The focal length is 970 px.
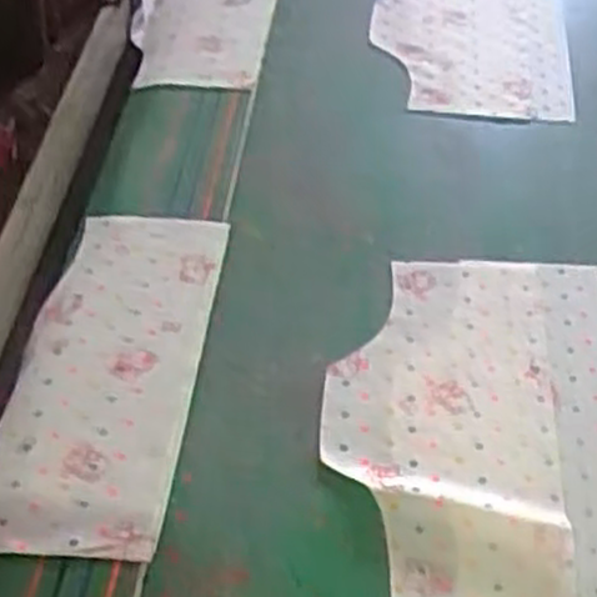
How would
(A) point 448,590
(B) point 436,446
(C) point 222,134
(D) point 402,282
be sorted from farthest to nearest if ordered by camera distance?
(C) point 222,134 → (D) point 402,282 → (B) point 436,446 → (A) point 448,590

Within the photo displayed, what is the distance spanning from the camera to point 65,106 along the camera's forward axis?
1.050 metres

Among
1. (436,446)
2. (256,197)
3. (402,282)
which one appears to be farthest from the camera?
(256,197)

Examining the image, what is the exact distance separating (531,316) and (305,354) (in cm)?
18.4

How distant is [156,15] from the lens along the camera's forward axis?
3.726 feet

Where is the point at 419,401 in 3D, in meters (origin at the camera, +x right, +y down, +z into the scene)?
(0.089, 0.076, 0.709)

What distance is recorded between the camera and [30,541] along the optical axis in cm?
64.2

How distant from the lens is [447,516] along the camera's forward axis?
2.091 ft

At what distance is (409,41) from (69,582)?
71.0cm

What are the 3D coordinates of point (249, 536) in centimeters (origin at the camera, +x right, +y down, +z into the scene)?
(-3.2, 15.5, 63.5)

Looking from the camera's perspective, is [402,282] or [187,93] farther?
[187,93]

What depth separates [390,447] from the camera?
0.679m

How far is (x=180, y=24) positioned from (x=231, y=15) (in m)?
0.058

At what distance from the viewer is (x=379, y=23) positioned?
3.722 feet

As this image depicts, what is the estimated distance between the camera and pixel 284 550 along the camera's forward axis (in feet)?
2.054

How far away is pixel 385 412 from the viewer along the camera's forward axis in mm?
701

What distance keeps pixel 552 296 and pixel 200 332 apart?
283mm

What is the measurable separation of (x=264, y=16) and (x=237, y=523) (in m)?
0.654

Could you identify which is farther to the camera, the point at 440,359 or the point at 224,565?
the point at 440,359

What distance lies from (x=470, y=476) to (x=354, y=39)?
0.574 m

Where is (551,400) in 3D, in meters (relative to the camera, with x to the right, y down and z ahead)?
(0.188, 0.075, 0.705)

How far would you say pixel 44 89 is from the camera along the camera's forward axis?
9.298ft

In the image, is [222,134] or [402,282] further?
[222,134]
